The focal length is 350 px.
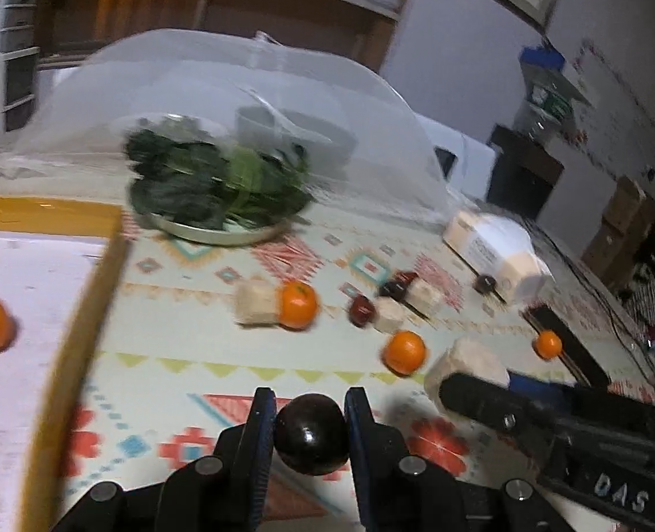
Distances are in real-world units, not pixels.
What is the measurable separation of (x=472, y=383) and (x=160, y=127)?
582mm

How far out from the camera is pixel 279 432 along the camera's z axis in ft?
0.348

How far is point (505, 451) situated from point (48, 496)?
1.027ft

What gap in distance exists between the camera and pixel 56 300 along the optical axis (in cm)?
20.8

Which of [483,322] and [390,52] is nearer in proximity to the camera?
[483,322]

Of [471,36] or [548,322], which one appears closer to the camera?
[548,322]

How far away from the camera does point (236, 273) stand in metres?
0.306

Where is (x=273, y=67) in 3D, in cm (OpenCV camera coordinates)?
(-7.9, -31.5, 48.7)

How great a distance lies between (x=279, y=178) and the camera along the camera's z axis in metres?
0.342

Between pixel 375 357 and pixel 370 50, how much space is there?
4.912ft

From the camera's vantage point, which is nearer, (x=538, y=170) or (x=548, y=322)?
(x=548, y=322)

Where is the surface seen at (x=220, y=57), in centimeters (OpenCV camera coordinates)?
(-16.1, -33.3, 46.4)

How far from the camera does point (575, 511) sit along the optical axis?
189 millimetres

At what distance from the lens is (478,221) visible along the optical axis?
47.4cm

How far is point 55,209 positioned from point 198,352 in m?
0.193

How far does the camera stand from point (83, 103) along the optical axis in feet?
1.252

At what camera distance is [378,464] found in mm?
77

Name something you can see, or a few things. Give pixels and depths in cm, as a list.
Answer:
- patterned tablecloth (177, 331): 23.2 cm
- yellow-rimmed tray (91, 320): 19.1 cm
- dark round fruit (311, 434): 10.2 cm
